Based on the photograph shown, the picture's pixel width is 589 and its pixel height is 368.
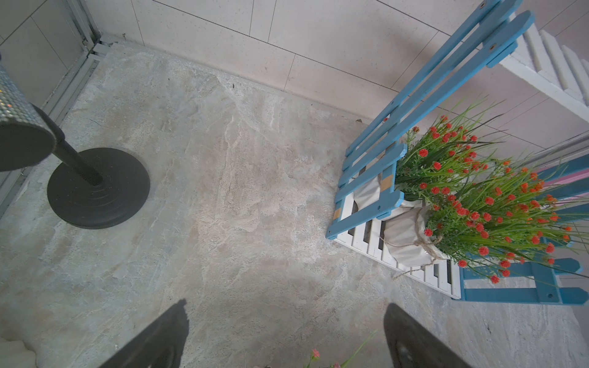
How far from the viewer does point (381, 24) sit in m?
0.374

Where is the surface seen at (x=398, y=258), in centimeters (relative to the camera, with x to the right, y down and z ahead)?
(19.5, 11.2, 36.2)

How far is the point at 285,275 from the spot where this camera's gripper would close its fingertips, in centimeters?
24.1

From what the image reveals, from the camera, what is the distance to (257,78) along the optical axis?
0.478m

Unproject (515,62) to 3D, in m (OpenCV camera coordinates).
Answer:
(0.202, -0.106, 0.182)

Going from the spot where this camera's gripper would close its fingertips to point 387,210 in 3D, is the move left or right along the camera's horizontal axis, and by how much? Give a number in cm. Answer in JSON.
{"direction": "right", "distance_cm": 11.7}

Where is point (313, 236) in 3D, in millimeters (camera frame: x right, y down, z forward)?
(45, 77, 361)

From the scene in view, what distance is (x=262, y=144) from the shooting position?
40.0 cm

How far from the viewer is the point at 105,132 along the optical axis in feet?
1.066

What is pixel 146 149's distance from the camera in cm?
33.3

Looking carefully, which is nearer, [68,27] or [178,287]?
[178,287]

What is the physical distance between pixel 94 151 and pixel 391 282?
0.519 meters

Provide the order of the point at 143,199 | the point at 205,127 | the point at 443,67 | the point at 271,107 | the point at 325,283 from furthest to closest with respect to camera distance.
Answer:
the point at 271,107 > the point at 205,127 > the point at 325,283 > the point at 143,199 > the point at 443,67

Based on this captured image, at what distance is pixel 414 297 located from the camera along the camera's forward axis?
376mm

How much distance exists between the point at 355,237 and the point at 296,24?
38.5 cm

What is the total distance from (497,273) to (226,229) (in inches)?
14.09

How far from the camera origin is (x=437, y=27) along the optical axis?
37.1 cm

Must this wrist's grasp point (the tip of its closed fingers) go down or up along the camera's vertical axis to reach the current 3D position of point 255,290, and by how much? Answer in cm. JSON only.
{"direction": "down", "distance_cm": 8.8}

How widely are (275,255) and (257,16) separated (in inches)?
15.88

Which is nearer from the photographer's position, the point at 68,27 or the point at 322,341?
the point at 322,341

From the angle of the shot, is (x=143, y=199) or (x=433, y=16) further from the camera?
(x=433, y=16)

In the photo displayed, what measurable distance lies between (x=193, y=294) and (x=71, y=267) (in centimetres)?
14.9

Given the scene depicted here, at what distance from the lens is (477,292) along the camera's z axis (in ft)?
1.211

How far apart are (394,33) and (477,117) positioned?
0.332m

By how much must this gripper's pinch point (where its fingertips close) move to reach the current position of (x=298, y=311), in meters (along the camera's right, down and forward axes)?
(0.016, 0.121, 0.216)

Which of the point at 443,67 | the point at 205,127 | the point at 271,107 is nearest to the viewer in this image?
the point at 443,67

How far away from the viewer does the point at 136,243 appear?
28.4cm
